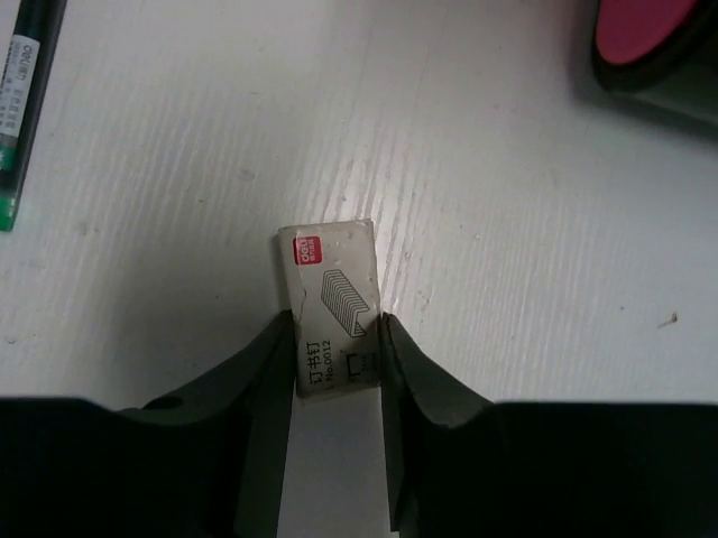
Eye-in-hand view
> Does the camera see point (268, 515) from a shorter distance than point (53, 290)?
Yep
> In this image, is the white block near (325, 275) over 6.4 cm away from the camera?
Yep
> What's the depth to point (224, 16) in centimeters?
14.8
> Where along the depth axis is point (228, 164), counting from the camera in centimeters?
14.8
> What is the direct line distance between point (268, 515) and point (228, 164) in centimeters?
10.8
> distance from camera to point (646, 54) in centimeters?
14.0
